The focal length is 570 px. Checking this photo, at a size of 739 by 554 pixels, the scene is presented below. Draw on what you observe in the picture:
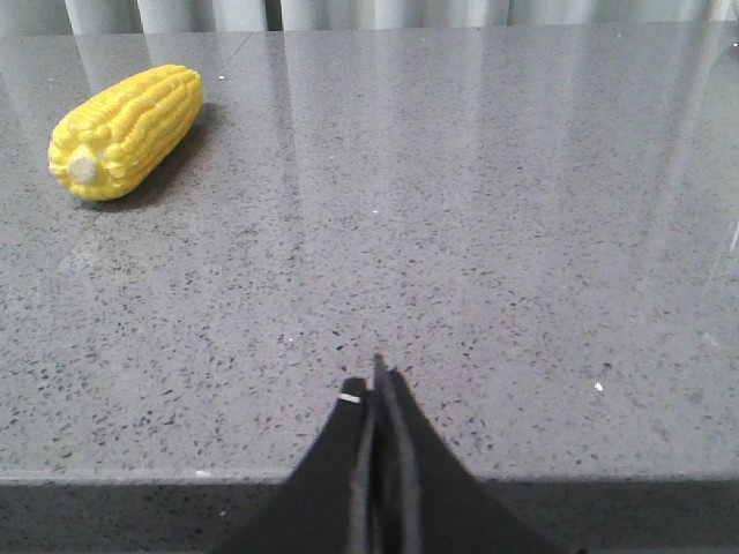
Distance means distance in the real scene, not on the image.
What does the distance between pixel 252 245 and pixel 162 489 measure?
0.436 feet

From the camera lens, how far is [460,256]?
266mm

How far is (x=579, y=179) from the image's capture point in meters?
0.332

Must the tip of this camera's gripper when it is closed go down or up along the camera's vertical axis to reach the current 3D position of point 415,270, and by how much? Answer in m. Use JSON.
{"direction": "up", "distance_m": 0.029}

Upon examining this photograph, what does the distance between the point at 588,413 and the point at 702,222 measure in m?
0.157

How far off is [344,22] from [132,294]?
1.865ft

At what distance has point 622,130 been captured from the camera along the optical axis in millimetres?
394

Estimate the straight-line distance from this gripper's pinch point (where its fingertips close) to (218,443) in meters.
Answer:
0.084

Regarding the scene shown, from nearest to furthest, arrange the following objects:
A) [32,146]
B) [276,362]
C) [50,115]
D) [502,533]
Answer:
1. [502,533]
2. [276,362]
3. [32,146]
4. [50,115]

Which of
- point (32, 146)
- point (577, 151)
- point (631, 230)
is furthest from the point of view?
point (32, 146)

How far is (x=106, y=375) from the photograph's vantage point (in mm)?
206

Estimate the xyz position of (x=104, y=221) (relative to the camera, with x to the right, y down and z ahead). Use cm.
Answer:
(-13.9, -2.3, 30.4)

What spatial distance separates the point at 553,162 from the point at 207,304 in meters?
0.230

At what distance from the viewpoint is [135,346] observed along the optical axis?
21.9 cm

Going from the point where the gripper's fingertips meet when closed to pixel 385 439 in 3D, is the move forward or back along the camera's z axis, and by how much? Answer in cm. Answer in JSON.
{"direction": "back", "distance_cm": 2.8}

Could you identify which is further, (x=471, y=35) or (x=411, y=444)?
(x=471, y=35)

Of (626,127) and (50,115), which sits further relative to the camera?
(50,115)

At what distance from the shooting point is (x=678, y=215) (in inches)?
11.60

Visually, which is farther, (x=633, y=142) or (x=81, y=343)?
(x=633, y=142)

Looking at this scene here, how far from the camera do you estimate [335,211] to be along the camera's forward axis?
12.06 inches

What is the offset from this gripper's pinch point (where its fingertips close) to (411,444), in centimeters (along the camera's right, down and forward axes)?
(0.4, -0.5, -3.2)

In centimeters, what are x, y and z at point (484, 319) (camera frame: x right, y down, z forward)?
(4.7, 2.2, 22.8)

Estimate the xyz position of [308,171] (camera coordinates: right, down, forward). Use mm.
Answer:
(-35, -57, 350)

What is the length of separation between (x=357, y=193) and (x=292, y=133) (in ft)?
0.355

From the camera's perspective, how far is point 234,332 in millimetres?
224

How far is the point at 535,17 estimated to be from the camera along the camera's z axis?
0.704 m

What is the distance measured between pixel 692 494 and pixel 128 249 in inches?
9.82
